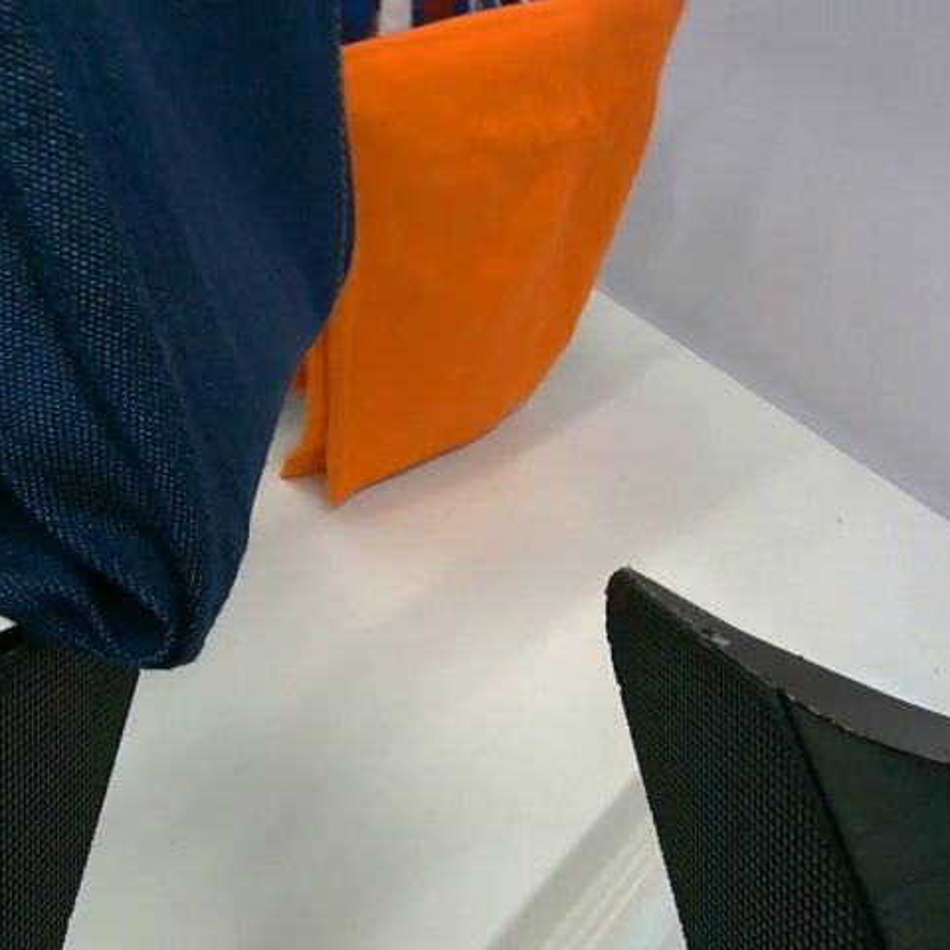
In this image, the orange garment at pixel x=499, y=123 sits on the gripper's right.
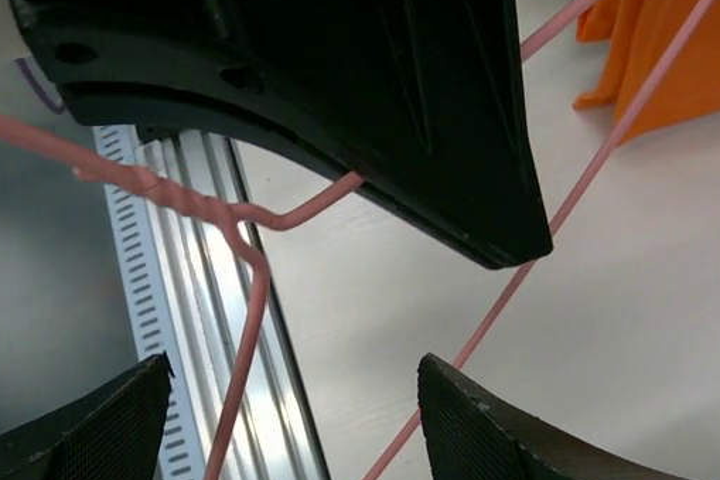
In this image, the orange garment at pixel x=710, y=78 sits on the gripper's right.
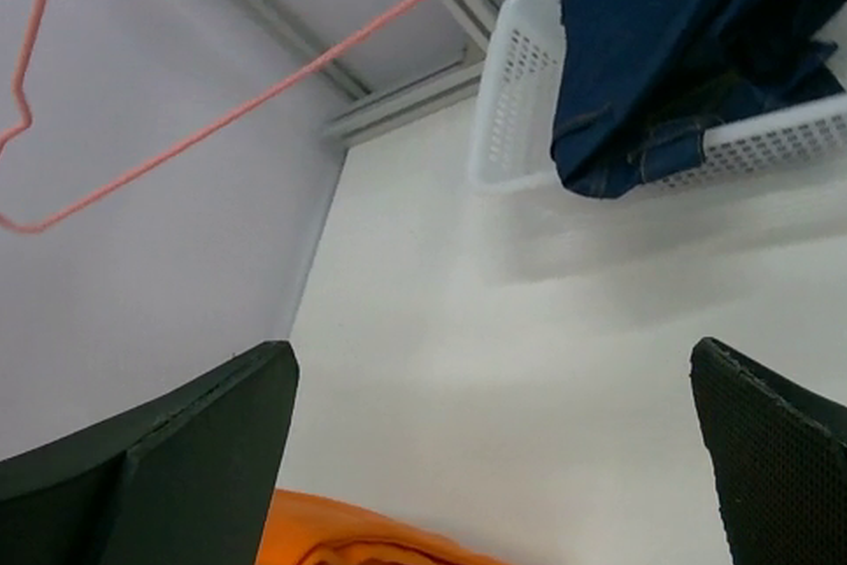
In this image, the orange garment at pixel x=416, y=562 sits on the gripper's left.
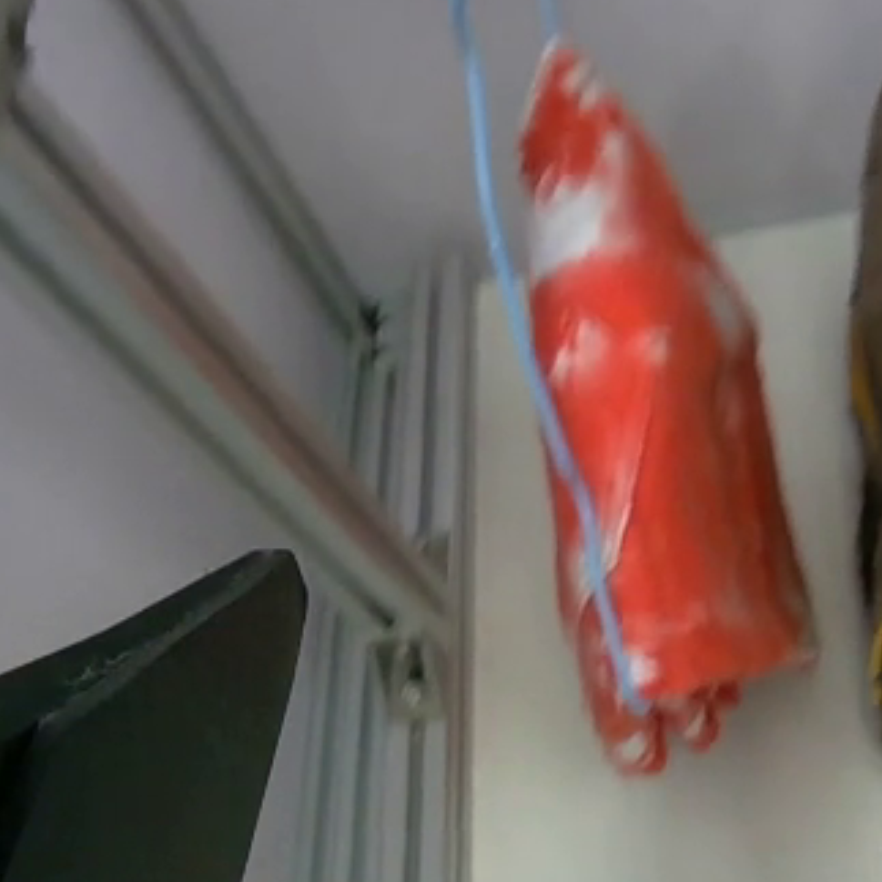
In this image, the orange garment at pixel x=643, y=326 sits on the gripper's right.
